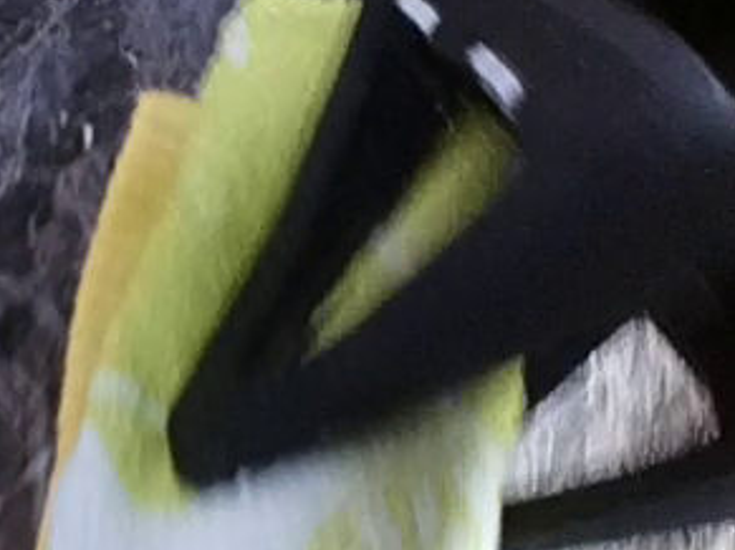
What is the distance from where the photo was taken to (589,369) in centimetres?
18.0

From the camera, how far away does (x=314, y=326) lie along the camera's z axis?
0.11 m

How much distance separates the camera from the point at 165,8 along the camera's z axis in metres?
0.15

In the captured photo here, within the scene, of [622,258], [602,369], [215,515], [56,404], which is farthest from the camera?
[602,369]

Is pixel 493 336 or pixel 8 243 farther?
pixel 8 243

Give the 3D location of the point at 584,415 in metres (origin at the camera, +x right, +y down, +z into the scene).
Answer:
(0.046, 0.028, 0.177)

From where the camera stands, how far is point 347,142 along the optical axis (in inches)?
4.19

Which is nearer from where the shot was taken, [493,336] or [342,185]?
[493,336]

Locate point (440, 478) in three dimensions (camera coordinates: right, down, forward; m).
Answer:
(0.009, 0.024, 0.101)

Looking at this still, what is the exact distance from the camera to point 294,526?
0.10m

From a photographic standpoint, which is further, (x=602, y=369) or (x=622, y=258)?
(x=602, y=369)

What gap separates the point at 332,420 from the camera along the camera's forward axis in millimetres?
92

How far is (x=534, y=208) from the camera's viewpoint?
0.07m

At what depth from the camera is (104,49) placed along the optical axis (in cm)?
14.1

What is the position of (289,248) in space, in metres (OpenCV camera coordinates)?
(-0.010, -0.003, 0.107)

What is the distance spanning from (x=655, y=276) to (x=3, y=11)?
11.3 centimetres

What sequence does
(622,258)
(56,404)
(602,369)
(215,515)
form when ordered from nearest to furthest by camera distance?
(622,258)
(215,515)
(56,404)
(602,369)

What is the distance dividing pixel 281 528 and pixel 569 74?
0.06m

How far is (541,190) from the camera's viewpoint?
73 mm

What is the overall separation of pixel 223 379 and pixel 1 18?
0.08 metres

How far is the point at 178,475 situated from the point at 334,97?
50 millimetres
